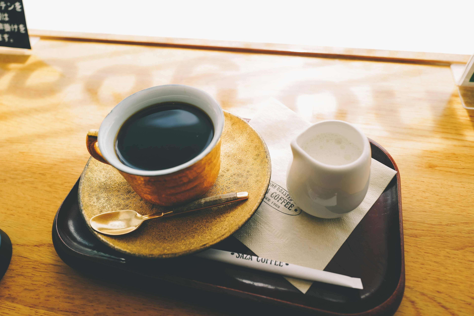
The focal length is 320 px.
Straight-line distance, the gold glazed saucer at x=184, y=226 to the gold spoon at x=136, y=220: 3.4 centimeters.
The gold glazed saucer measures 14.2 centimeters across.
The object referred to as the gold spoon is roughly 11.3 centimeters long.
